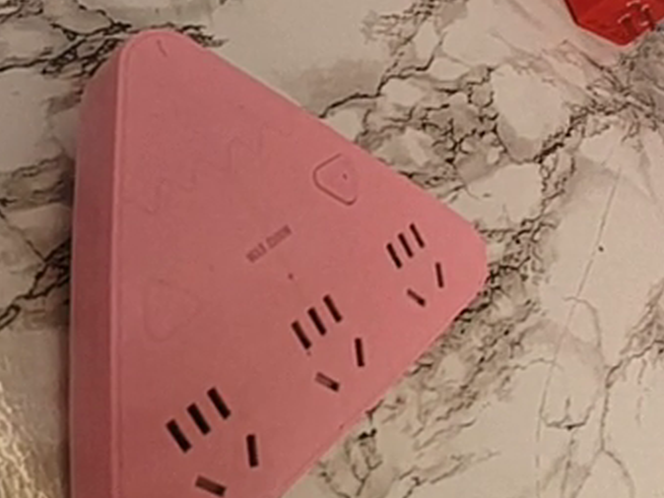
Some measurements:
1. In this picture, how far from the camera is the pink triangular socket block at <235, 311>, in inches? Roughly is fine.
It's roughly 6 in from the lens.
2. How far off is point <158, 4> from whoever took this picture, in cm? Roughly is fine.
Looks like 23 cm.
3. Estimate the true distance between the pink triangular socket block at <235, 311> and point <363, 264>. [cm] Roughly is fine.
The distance is about 4 cm.
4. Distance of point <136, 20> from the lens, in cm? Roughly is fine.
Maybe 22 cm.
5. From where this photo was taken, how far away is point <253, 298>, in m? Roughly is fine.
Looks like 0.16 m.
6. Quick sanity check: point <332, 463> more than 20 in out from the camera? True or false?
False.
